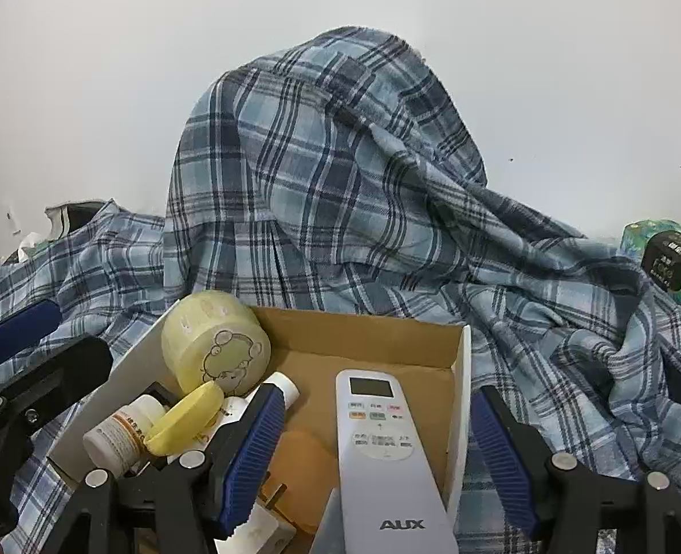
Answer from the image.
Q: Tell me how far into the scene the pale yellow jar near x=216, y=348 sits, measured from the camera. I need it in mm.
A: Approximately 202 mm
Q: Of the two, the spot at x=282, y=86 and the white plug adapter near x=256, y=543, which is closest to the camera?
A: The white plug adapter near x=256, y=543
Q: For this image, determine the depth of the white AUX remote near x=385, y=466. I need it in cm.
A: Approximately 13.2 cm
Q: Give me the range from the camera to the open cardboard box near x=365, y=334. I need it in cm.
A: Approximately 23.3 cm
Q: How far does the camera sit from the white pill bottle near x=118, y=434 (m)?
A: Approximately 0.157 m
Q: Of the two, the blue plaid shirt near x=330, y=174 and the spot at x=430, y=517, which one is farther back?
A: The blue plaid shirt near x=330, y=174
